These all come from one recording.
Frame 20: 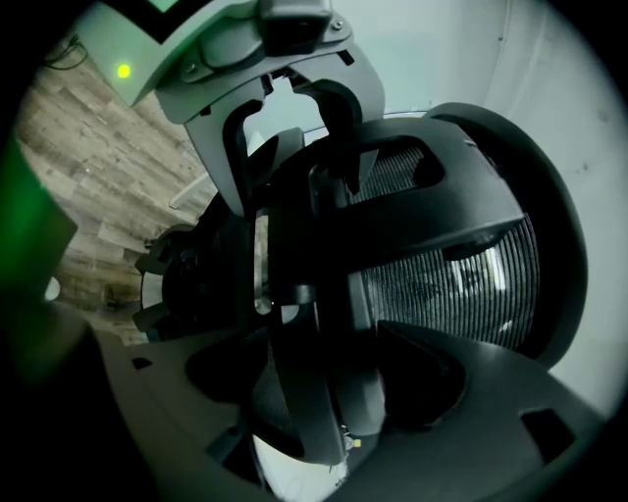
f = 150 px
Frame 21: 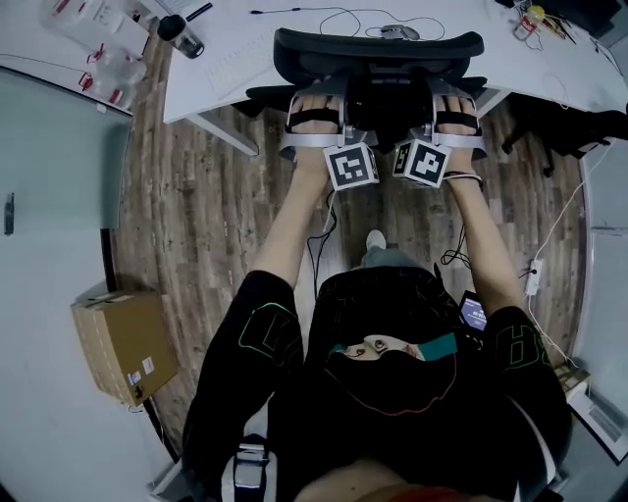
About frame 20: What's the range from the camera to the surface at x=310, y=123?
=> about 138.4cm
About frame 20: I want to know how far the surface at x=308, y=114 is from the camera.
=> about 129.0cm
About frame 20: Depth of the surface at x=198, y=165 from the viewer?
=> about 90.2cm
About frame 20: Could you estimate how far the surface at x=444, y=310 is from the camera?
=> about 68.5cm
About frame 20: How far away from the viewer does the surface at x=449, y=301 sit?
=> about 69.1cm
